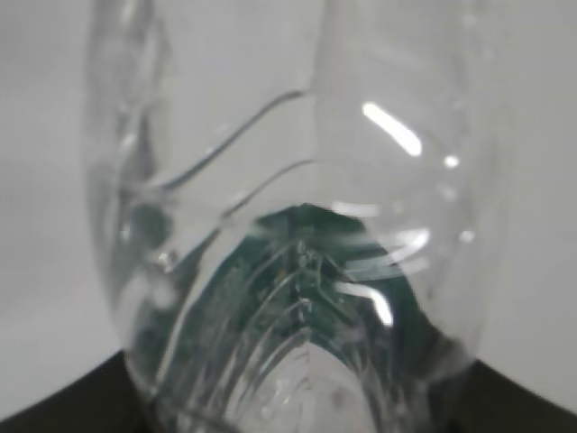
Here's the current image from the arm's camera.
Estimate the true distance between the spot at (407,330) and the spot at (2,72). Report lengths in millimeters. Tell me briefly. The distance separating the spot at (407,330) and the spot at (2,72) is roughly 197 millimeters.
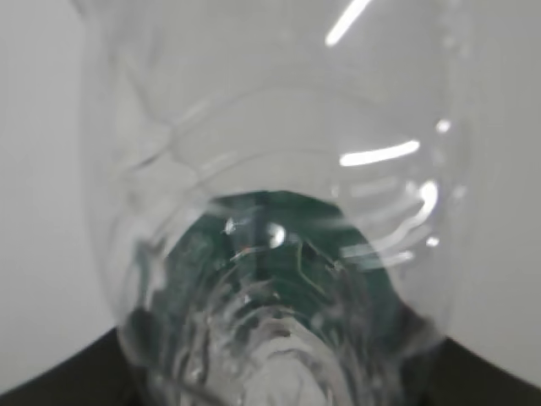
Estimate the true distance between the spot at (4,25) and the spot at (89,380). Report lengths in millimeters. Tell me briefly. The distance separating the spot at (4,25) and the spot at (89,380) is roughly 376 millimeters.
